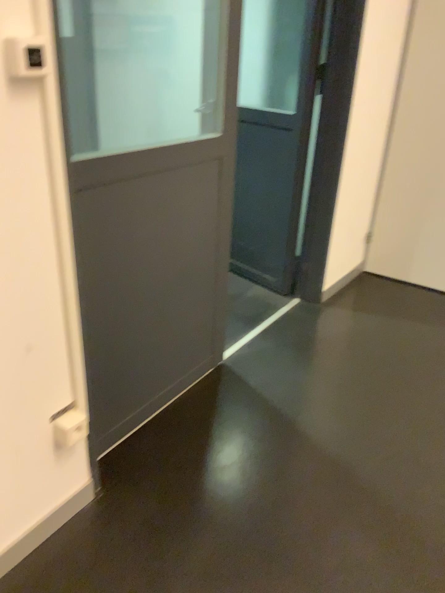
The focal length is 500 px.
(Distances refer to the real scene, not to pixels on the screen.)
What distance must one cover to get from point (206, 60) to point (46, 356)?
3.61 ft

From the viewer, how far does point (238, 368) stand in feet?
7.52

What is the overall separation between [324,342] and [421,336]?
55 cm

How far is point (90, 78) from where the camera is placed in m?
1.27

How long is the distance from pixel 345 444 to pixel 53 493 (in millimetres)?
1048

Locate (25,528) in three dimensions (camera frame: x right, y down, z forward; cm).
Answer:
(-55, 65, 138)

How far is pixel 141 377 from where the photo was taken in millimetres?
1835

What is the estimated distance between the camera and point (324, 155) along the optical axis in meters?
2.64

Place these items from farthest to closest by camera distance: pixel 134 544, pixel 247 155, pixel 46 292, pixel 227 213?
pixel 247 155
pixel 227 213
pixel 134 544
pixel 46 292

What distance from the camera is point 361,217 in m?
3.05

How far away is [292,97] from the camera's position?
280 centimetres

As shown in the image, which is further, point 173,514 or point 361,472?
point 361,472

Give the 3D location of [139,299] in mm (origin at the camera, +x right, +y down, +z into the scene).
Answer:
(-288, 14, 1688)

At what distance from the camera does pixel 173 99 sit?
1555 mm

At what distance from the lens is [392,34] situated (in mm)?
2566

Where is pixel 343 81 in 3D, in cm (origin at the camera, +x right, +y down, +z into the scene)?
(59, -105, 244)

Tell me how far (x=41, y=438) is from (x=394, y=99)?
262 cm

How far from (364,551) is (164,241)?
1153 mm

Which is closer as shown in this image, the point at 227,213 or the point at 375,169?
the point at 227,213

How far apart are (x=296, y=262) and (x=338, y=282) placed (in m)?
0.32

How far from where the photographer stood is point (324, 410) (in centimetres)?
205

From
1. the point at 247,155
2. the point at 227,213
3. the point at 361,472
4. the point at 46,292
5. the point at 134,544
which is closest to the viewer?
the point at 46,292

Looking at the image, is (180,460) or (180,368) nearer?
(180,460)
